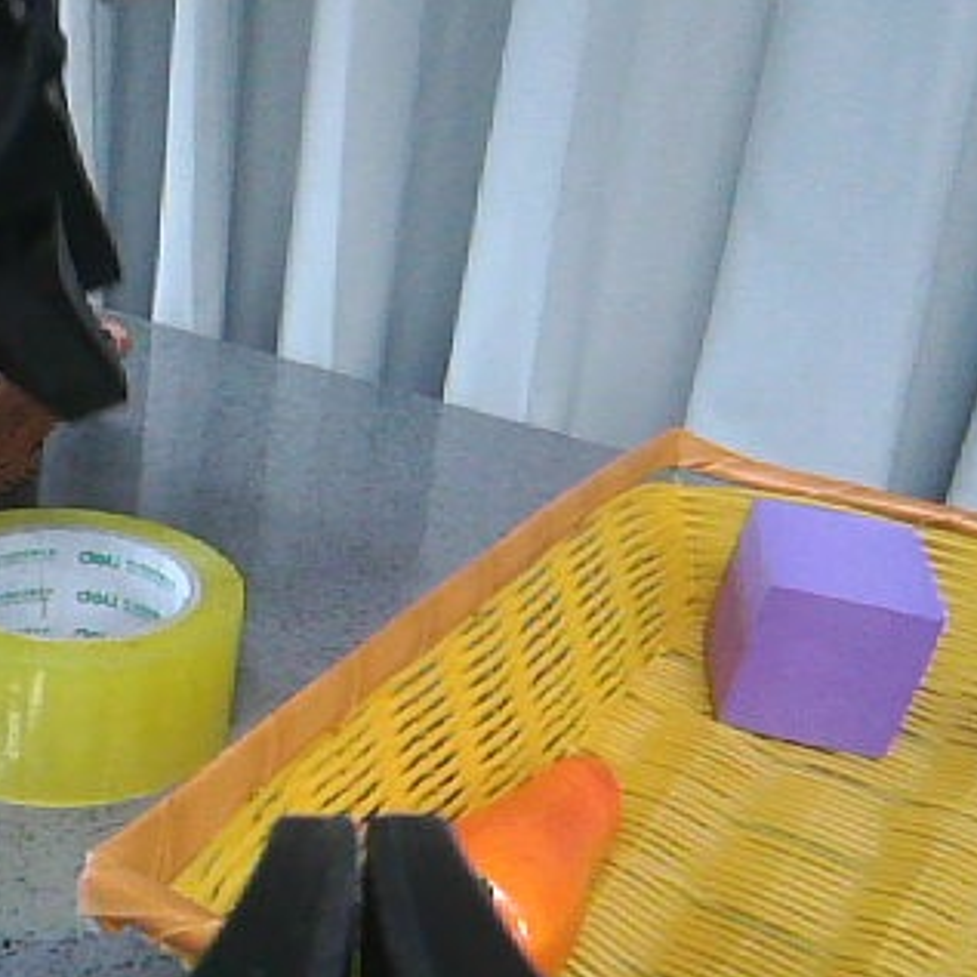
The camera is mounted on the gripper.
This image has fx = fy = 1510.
**gripper aperture needed for the purple cube at (824, 630)? Reply in plain English.**
I'd estimate 0.08 metres.

**distance camera the orange carrot at (537, 846)
Reply in plain English.**
0.38 metres.

